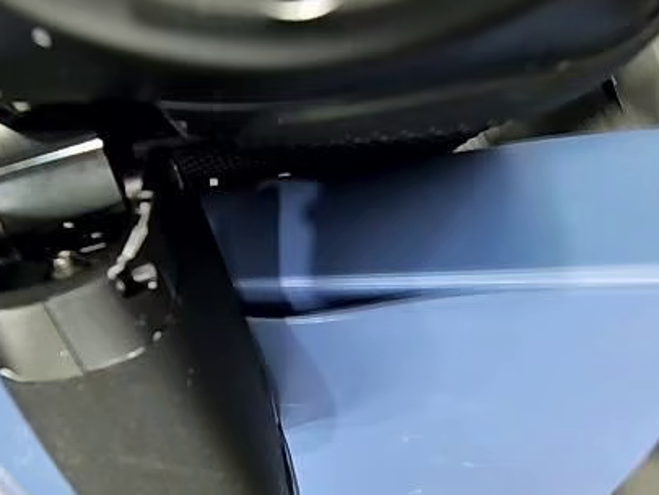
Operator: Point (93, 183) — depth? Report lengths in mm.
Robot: About 54 mm.
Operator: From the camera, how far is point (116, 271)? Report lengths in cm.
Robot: About 5.0 cm.
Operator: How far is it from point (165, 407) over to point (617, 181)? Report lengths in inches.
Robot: About 3.7 in.
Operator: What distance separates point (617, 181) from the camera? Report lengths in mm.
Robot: About 105 mm.
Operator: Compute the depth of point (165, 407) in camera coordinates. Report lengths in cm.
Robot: About 5.4 cm.
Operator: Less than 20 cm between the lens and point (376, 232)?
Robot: Yes.
